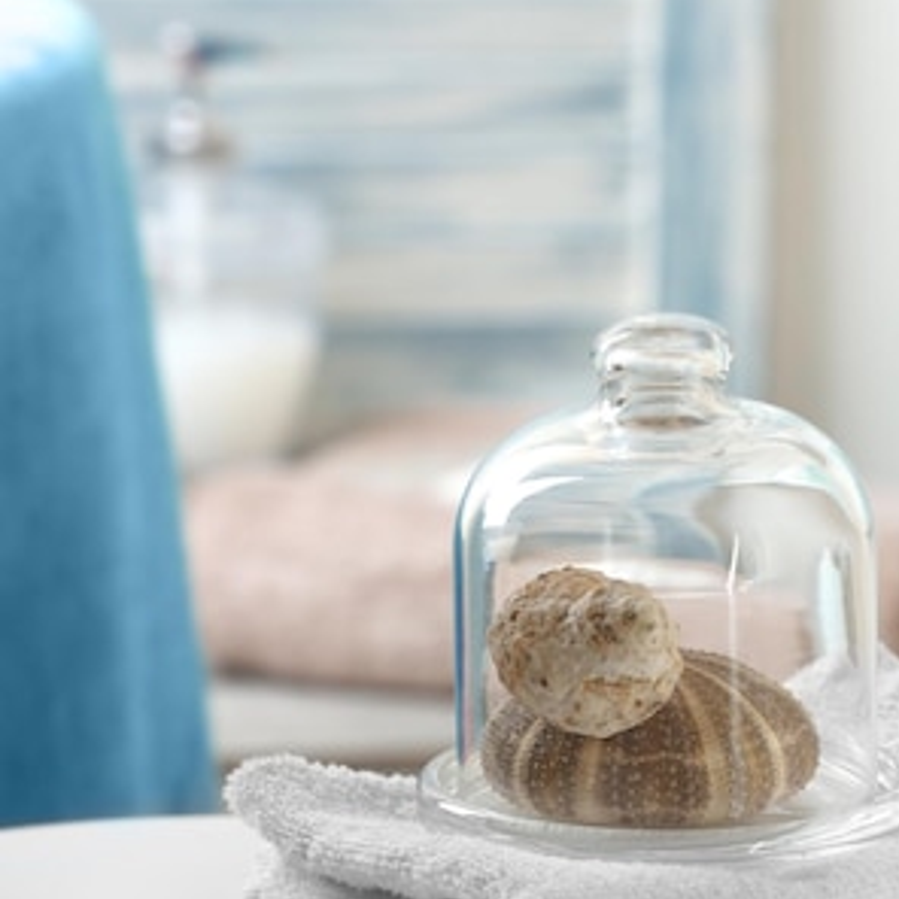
Give the depth of the small round shell located at (663,754) relative to the camera. (in cm) Tell me briefly. Roughly 91.6cm.
What's the as-the-crow-flies distance from the small round shell located at (663,754) to the glass cloche located at (666,624)? (in cm) Tell me briefly. 2.7cm
The glass cloche located at (666,624) is how far from the camera? (in cm) Tell me briefly. The camera is 92.2cm from the glass cloche located at (666,624).
Pick the farther one: the spot at pixel (560,715) or the spot at pixel (119,851). Tell me briefly. That would be the spot at pixel (119,851).
How far away does the spot at pixel (797,487) sit from the point where this was shot? (in cm) Tell me briefly. Somewhere near 100.7cm.
I'm checking: the spot at pixel (815,466) further than 200cm from the camera? True or false? false
